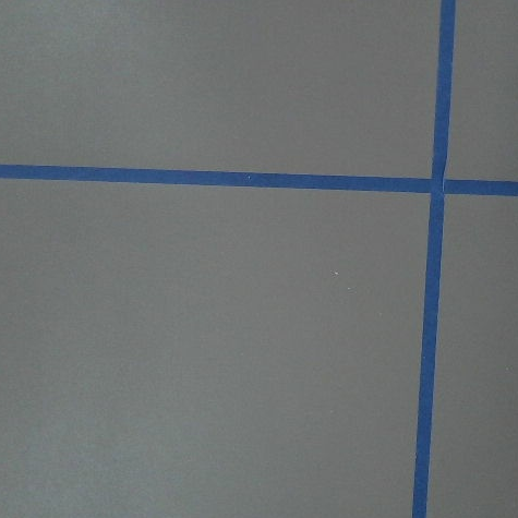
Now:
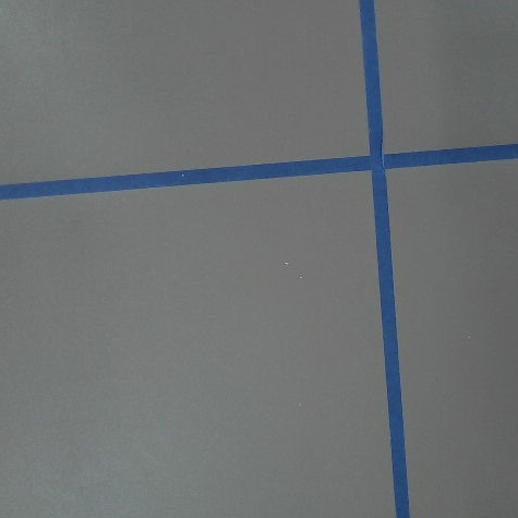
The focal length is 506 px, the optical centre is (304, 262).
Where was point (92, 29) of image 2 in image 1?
[182, 31]
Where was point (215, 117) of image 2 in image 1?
[286, 125]
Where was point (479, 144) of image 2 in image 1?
out of view
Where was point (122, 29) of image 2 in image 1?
[210, 34]
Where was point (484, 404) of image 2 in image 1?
[515, 437]
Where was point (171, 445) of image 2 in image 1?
[204, 432]
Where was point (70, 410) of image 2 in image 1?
[114, 385]
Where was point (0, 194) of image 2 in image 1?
[78, 175]
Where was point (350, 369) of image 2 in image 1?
[385, 384]
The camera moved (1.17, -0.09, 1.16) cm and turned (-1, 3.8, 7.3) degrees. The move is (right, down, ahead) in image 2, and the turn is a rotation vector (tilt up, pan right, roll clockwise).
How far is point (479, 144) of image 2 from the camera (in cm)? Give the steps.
Same point in image 1: out of view, so can't triangulate
Depth by eye ≈ 34.3 cm
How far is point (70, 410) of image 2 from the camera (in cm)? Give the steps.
Same point in image 1: (114, 385)
Lens distortion: small
Without the rotation = (114, 385) rotated by (1, -3.8, -7.3) degrees = (93, 405)
Parallax in x = 93 − 70 = 23 px
Pixels from centre = 93 − 304 = -211 px
Depth = (focal length × move right − pixels from centre × move ahead) ÷ parallax = (506 × 1.17 − (-211) × 1.16) ÷ 23 = (592.02 − (-244.76)) ÷ 23 = 836.78 ÷ 23 = 36.4 cm
